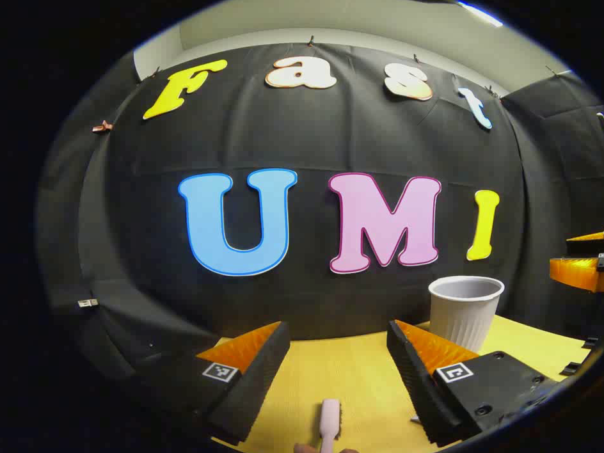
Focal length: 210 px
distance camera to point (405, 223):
0.510 m
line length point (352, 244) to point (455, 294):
0.382 m
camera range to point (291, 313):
0.536 m
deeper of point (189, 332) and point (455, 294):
point (189, 332)
